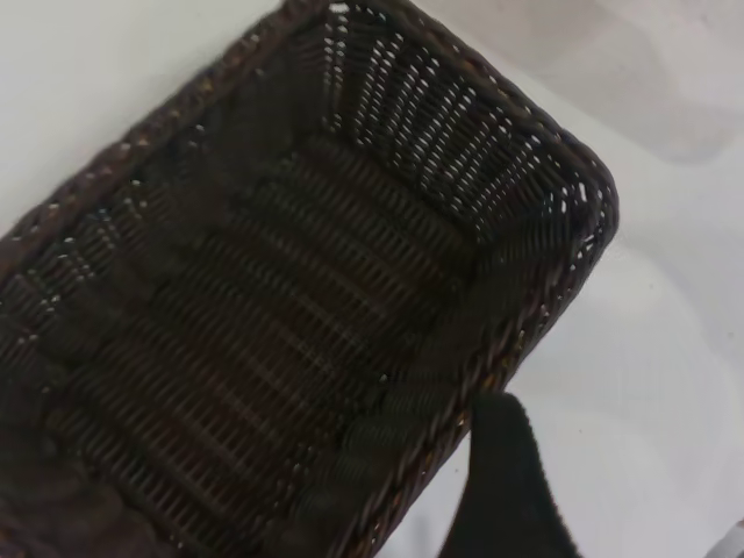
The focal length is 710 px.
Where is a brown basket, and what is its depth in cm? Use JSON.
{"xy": [262, 307], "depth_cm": 40.8}
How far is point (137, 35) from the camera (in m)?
0.491
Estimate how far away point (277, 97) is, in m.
0.406
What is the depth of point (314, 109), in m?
0.445
